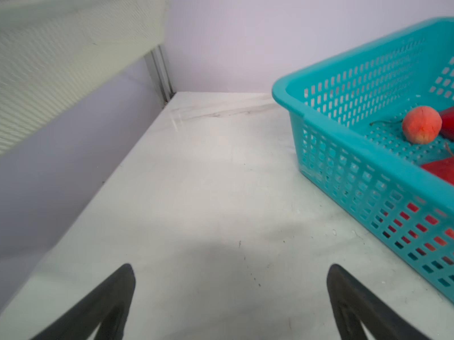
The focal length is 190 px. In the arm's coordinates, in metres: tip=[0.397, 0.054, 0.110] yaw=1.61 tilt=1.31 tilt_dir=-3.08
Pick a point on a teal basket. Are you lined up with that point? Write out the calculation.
Teal basket: pixel (440, 64)
Going straight down, the gripper lands at: (240, 323)
Gap right in the picture ~ 0.321 m
Gap up in the picture ~ 0.277 m
Picture right, in the arm's axes = (cos(yaw), sin(yaw)) = (cos(1.61), sin(1.61)) = (-0.039, 0.999)
Picture up, in the arm's axes = (-sin(yaw), cos(yaw)) = (-0.999, -0.039)
Move = gap right * picture right + gap up * picture up = 0.321 * (-0.039, 0.999) + 0.277 * (-0.999, -0.039) = (-0.289, 0.310) m
Target = tip + move = (0.397, 0.054) + (-0.289, 0.310) = (0.108, 0.364) m
Length of the move = sqrt((-0.289)**2 + 0.310**2) = 0.424 m
Lined up (within 0.02 m)? 0.424 >= 0.02, so no
